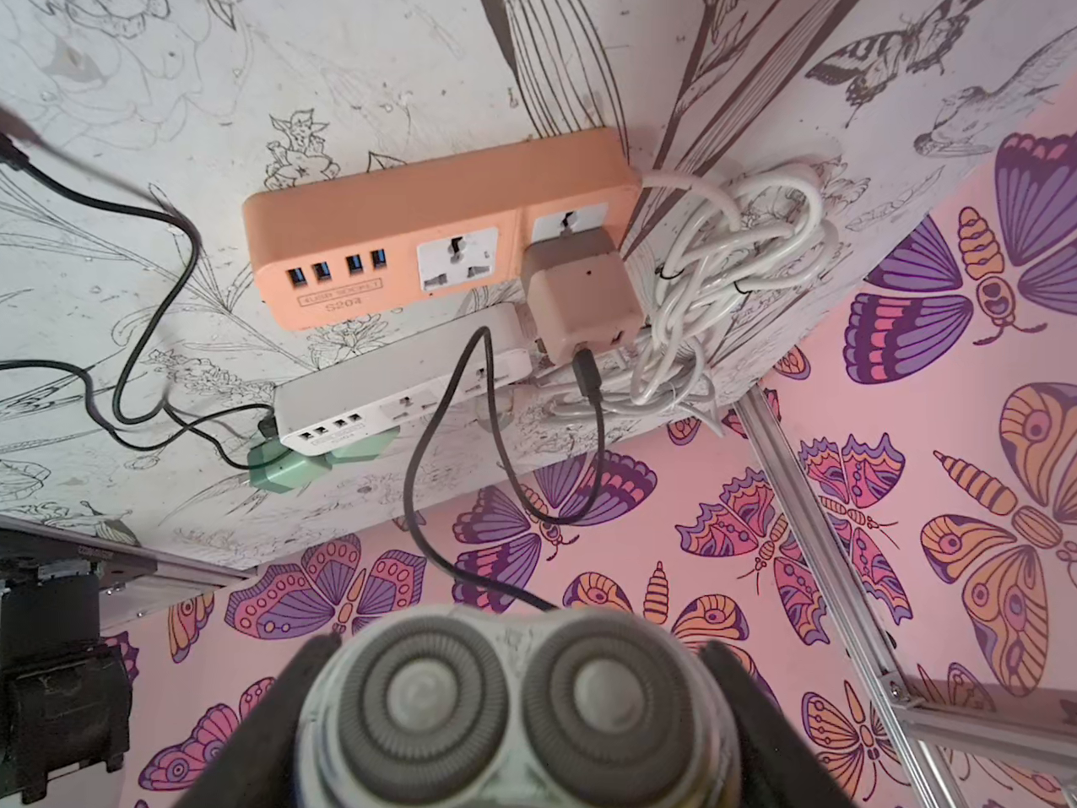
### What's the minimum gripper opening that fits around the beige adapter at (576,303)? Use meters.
0.045 m

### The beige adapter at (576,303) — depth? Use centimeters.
23.7 cm

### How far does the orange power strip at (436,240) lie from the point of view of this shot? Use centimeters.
22.6 cm

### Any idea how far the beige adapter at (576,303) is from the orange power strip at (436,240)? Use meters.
0.062 m

